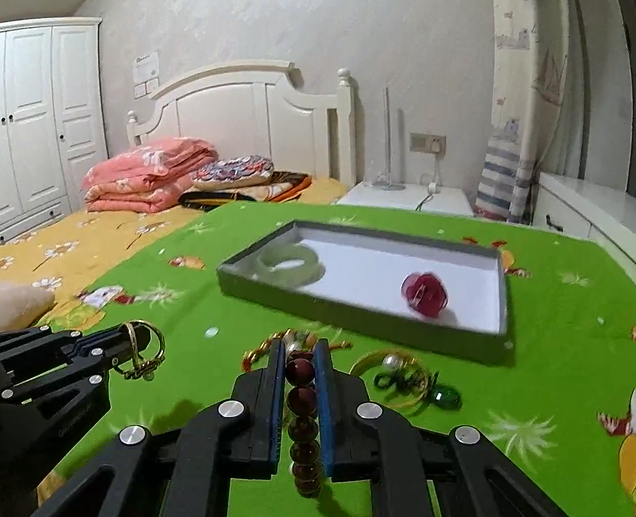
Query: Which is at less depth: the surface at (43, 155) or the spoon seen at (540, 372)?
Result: Not found.
